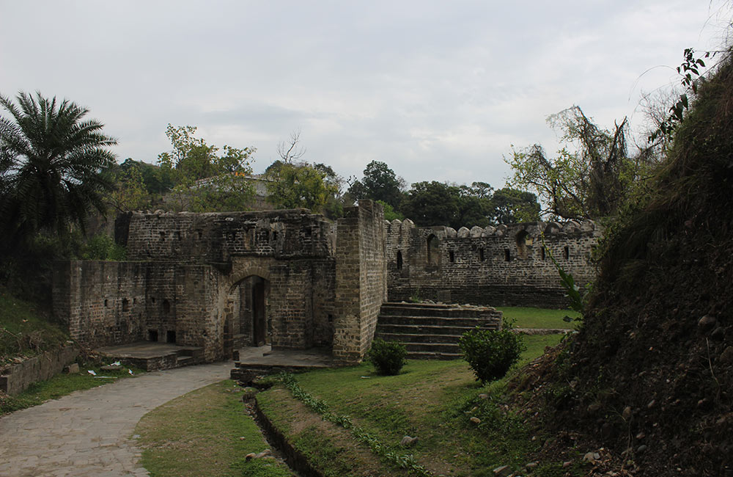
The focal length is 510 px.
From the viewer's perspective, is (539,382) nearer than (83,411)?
Yes

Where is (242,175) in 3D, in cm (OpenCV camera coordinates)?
(-735, -378, 3044)

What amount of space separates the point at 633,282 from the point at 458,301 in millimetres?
15437

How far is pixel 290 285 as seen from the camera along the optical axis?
15102mm

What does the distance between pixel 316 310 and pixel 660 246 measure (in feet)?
36.2

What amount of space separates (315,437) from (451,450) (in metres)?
2.43

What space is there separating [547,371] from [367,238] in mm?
8360

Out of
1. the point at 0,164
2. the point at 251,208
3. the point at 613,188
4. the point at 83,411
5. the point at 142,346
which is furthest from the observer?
the point at 251,208

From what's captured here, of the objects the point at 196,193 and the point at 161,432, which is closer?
the point at 161,432

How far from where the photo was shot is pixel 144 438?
8.02 metres

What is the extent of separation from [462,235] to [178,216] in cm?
1082

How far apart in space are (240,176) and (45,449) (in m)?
24.2

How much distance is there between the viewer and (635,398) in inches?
168

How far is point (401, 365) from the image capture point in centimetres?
1070

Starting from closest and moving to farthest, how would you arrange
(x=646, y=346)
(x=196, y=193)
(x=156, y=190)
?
(x=646, y=346) → (x=196, y=193) → (x=156, y=190)

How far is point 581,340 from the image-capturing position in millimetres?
5562

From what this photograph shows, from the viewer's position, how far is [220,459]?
23.1 ft

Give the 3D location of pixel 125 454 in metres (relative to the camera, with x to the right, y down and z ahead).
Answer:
(-3.42, 3.07, 7.27)

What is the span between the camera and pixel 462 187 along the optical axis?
51.7 meters

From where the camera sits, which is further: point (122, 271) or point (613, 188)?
point (613, 188)

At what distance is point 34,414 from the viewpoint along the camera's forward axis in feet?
31.0

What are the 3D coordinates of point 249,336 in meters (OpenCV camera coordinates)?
(-4.44, 3.72, 19.42)

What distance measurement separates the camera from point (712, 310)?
13.9 feet
